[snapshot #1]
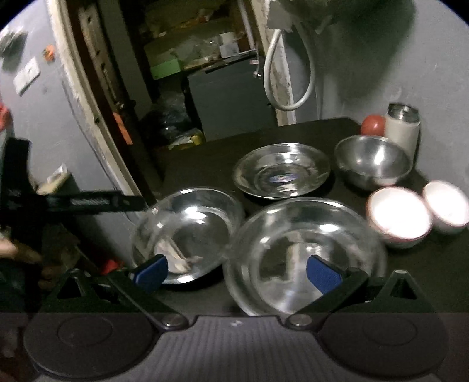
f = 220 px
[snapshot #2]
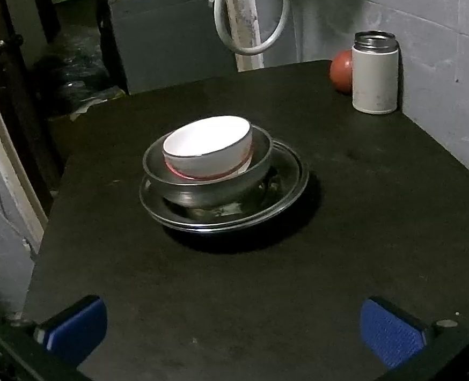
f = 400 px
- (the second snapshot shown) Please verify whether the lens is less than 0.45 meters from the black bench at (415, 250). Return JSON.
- {"value": true}
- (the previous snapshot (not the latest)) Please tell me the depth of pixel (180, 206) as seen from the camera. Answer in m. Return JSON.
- {"value_m": 0.331}
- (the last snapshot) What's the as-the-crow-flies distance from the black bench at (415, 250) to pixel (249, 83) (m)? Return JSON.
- {"value_m": 0.468}
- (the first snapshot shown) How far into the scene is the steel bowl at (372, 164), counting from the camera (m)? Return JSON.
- {"value_m": 0.307}
